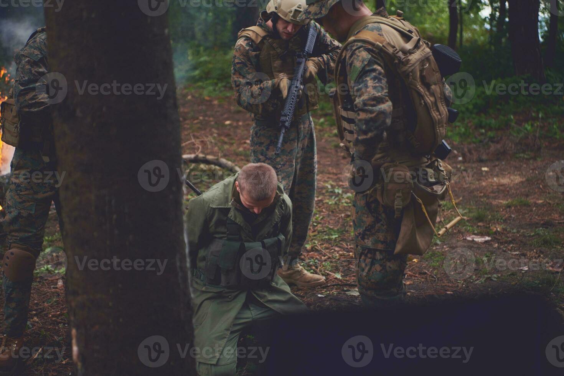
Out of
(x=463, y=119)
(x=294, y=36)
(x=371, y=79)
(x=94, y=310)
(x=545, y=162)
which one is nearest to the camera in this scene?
(x=94, y=310)

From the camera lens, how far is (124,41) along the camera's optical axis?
3602mm

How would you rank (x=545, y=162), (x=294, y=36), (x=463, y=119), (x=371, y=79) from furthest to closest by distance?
(x=463, y=119) → (x=545, y=162) → (x=294, y=36) → (x=371, y=79)

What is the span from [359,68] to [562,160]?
9981mm

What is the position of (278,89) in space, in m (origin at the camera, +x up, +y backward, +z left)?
(0.85, -8.53, 0.03)

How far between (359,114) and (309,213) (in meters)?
3.47

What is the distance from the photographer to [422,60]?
609 cm

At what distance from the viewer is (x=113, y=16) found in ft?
11.7

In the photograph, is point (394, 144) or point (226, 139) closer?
point (394, 144)

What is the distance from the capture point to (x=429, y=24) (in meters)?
27.1

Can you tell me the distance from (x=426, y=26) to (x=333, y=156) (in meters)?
9.61

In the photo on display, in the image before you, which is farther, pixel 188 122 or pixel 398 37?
pixel 188 122

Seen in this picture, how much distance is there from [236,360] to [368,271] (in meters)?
1.06

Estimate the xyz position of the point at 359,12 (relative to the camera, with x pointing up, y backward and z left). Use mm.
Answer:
(1155, -6496, -510)

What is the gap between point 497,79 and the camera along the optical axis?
64.7 ft

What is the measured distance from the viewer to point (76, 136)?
3.76m

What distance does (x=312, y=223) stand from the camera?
41.2ft

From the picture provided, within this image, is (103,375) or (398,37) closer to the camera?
(103,375)

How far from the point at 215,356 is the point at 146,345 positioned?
7.88ft

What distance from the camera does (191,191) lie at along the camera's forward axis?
1487 cm

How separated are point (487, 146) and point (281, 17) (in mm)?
9369

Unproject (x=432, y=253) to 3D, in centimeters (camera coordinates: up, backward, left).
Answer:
(-69, -1046, -160)

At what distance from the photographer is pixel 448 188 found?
686 cm
